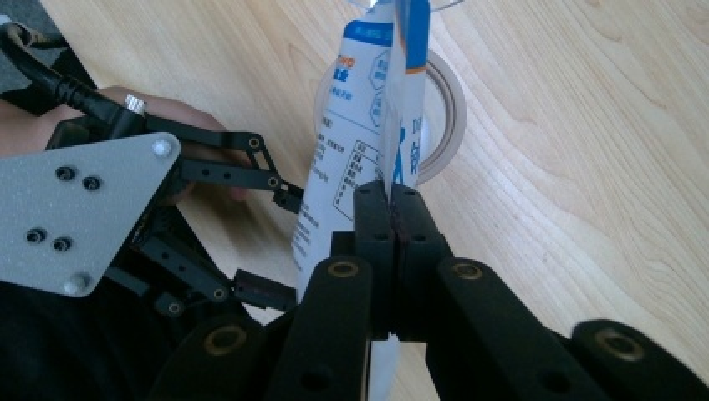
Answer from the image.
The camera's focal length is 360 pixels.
camera-to-point at (99,256) distance ... 0.123 meters
real distance the point at (97,54) to the point at (663,45) ... 0.440 meters
depth to the point at (469,278) ... 0.071 meters
larger camera distance the point at (407,274) or the point at (97,54) ... The point at (97,54)
distant one of the point at (126,129), the point at (617,94) ... The point at (617,94)
the point at (663,45) distance to camera ... 0.287 meters
point-to-point distance the point at (617,94)–the point at (126,129) ... 0.336 meters
